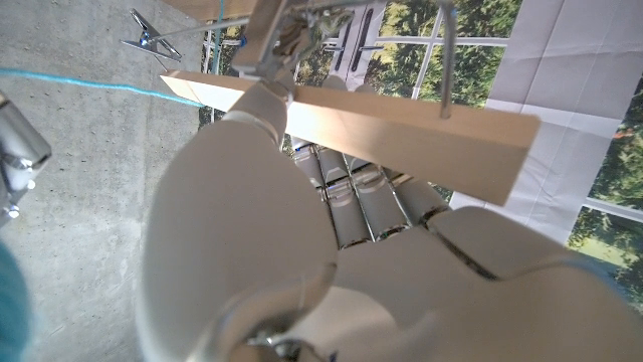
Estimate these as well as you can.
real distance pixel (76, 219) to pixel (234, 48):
0.804 m.
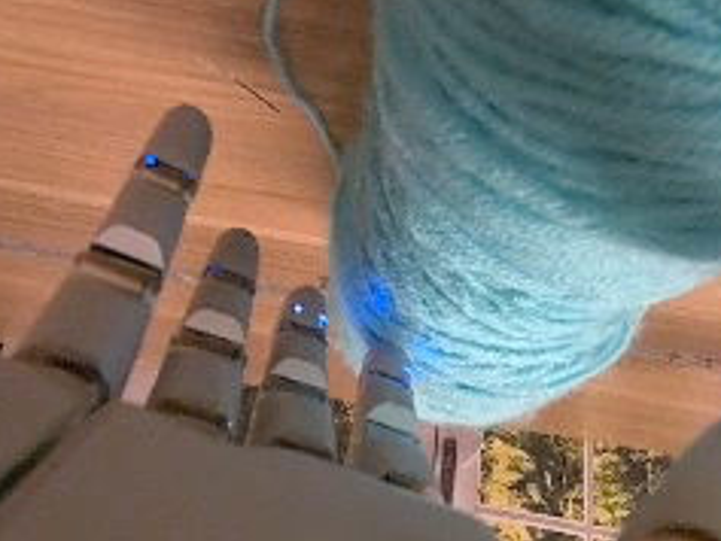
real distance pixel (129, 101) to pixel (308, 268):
0.152 m.
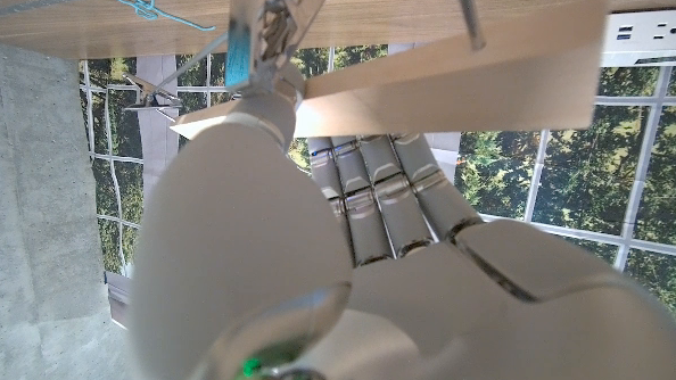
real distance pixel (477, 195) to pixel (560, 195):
0.123 m.
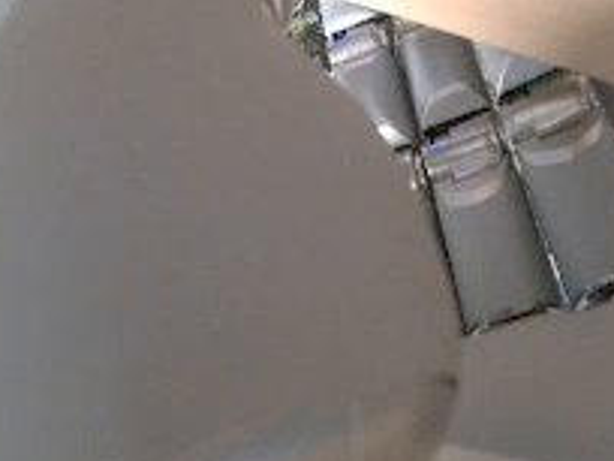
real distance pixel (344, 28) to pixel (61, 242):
0.098 m.
